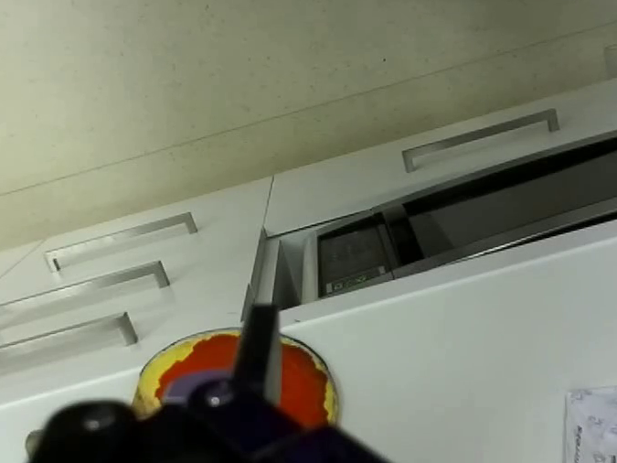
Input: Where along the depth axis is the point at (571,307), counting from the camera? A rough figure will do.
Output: Around 57 cm
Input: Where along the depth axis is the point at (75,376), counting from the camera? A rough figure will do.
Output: Around 58 cm
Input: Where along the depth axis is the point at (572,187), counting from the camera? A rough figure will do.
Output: Around 84 cm
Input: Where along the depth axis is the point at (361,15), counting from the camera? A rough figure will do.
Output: Around 150 cm
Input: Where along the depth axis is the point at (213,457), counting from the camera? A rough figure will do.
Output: Around 11 cm
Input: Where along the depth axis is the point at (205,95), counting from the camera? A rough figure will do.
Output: Around 155 cm
